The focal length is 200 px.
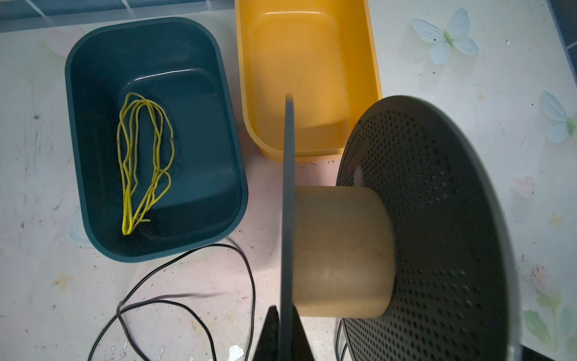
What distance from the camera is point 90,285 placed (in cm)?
25.4

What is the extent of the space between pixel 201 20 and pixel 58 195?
0.998 ft

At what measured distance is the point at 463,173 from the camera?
0.074 m

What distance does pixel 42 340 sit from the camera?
243 mm

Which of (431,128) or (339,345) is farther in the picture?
(339,345)

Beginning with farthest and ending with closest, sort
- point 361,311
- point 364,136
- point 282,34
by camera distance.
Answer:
1. point 282,34
2. point 364,136
3. point 361,311

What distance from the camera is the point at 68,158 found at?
27.1 centimetres

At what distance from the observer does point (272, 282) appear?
0.883ft

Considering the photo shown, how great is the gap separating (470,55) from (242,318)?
519 mm

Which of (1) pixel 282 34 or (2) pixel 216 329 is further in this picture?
(1) pixel 282 34

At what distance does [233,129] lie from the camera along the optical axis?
220mm

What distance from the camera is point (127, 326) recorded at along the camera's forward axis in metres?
0.252

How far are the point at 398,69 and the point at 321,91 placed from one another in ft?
0.442

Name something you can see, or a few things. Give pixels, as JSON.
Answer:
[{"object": "spool", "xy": [340, 250]}]

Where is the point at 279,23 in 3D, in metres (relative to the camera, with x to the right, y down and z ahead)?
(-0.002, -0.249, 0.311)

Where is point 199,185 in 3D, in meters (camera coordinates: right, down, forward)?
(-0.110, -0.014, 0.274)

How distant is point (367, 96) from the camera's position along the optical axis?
258 millimetres

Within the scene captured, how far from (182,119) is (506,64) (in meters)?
0.524
